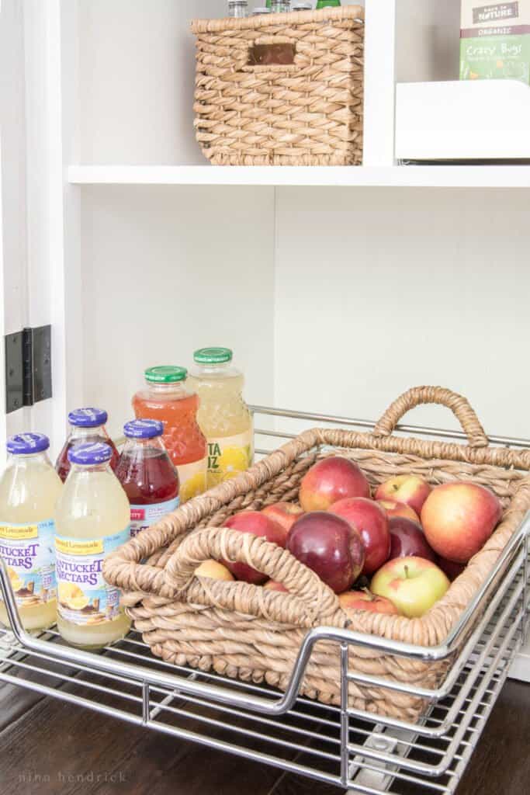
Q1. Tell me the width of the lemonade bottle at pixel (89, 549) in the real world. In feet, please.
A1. The lemonade bottle at pixel (89, 549): about 0.2 feet.

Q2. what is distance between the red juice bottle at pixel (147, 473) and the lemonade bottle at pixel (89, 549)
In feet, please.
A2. Around 0.4 feet, point to point.

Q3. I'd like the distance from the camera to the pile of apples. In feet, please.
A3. It's about 5.0 feet away.

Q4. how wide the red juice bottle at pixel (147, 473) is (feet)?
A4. 0.2 feet

